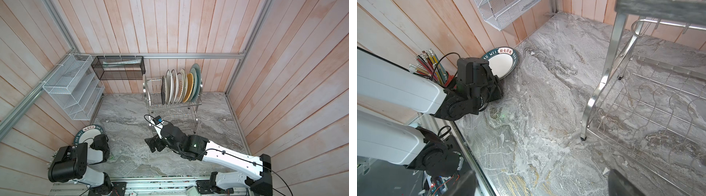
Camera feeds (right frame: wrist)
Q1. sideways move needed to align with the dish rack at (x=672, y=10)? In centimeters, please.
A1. Probably 8.4 centimeters to the right.

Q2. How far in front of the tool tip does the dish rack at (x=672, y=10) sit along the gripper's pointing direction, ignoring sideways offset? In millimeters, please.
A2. Still 37 millimeters.

